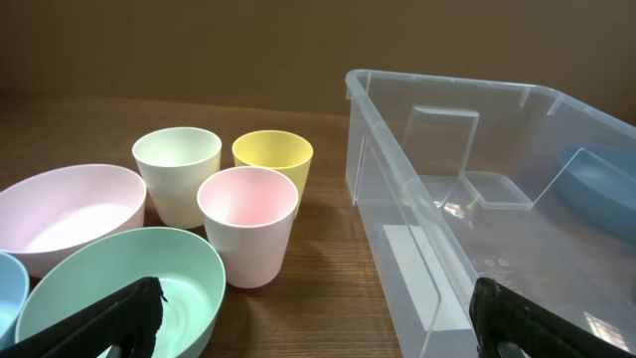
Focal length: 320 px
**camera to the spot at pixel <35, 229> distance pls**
Its depth is about 29.4 cm.

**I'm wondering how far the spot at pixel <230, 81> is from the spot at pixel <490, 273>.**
Estimated: 48.8 cm.

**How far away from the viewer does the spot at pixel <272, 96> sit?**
Depth: 58.4 cm.

